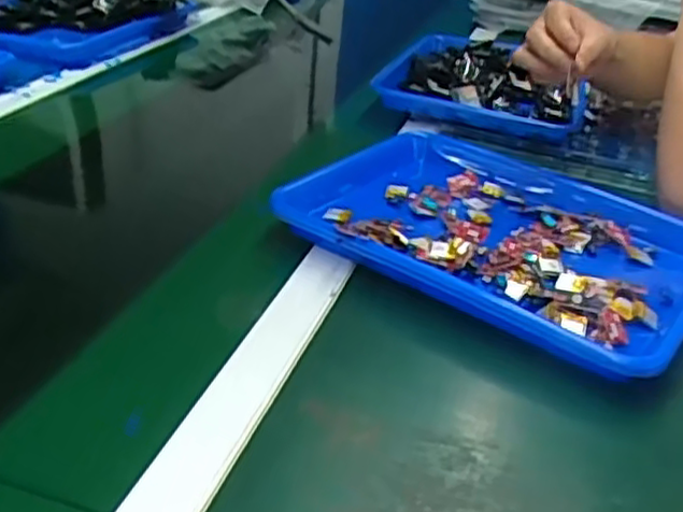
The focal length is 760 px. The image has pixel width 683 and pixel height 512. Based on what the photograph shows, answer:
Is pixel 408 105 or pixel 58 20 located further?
pixel 58 20

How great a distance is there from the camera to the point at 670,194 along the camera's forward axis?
28.38 inches

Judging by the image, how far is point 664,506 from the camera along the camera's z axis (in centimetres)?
42.3

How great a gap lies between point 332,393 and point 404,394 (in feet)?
0.153

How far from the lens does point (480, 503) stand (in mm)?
413

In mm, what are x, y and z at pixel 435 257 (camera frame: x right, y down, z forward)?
(74, 1, 601)

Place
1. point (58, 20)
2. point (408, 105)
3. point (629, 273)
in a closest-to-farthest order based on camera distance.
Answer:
point (629, 273)
point (408, 105)
point (58, 20)

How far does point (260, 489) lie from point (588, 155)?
0.607 m

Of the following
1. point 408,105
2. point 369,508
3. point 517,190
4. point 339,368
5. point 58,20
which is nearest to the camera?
point 369,508

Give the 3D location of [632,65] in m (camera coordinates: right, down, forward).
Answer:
(0.312, -0.204, 0.813)

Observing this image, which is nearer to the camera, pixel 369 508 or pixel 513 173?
pixel 369 508

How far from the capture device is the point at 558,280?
58.7 cm

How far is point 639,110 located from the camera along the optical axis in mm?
930

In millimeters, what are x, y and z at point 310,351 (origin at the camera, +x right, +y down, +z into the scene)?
(-21, 64, 514)

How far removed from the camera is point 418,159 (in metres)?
0.780

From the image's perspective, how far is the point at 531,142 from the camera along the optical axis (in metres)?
0.862

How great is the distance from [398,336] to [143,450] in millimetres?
205

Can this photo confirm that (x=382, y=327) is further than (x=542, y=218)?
No

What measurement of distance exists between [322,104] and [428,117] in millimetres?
1071

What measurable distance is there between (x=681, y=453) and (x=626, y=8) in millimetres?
981

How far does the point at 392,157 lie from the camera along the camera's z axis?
2.475 ft

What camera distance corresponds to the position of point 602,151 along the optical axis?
2.847ft

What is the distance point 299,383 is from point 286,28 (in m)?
1.065
